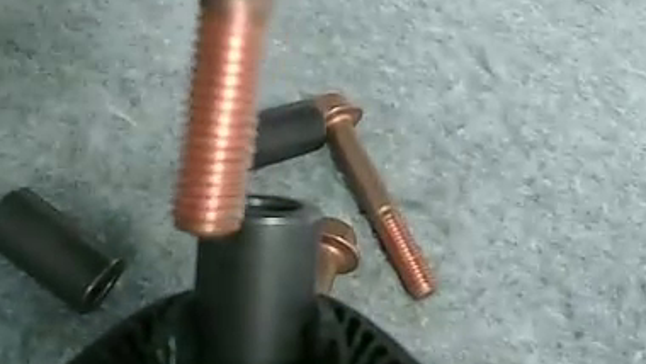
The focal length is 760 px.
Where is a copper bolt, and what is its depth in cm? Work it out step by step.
Location: (368, 189)
Opposite edges: (329, 93), (418, 298)
Span in the image = sqrt((418 - 329)^2 + (298 - 93)^2) = 223 px
True span ≈ 7.4 cm
Distance = focal length * true span / span in the image = 760 * 7.4 / 223 = 25.2 cm
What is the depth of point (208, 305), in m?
0.12
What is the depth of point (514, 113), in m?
0.31
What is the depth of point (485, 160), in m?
0.29
